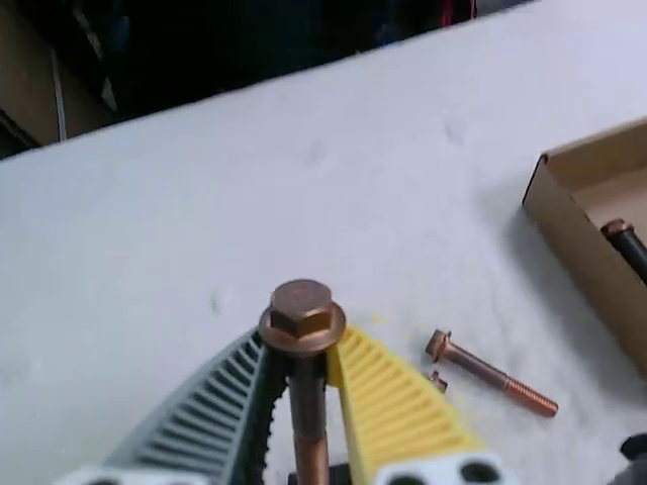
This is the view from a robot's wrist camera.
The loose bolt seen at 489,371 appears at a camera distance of 0.26 m.
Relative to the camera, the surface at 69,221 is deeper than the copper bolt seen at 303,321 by 0.27 m.
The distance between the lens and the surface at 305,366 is 0.12 m.
